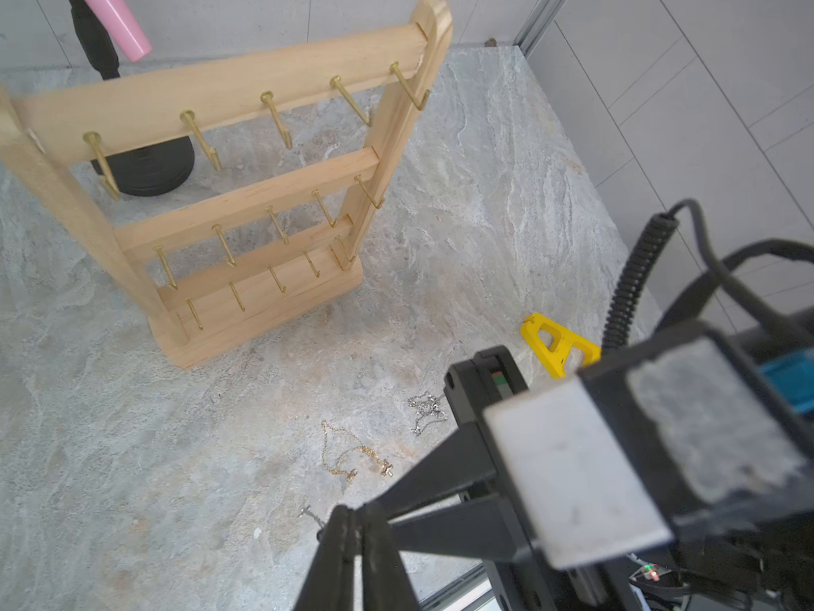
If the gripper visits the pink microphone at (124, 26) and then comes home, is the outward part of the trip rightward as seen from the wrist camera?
No
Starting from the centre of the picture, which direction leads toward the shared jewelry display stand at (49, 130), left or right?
Left
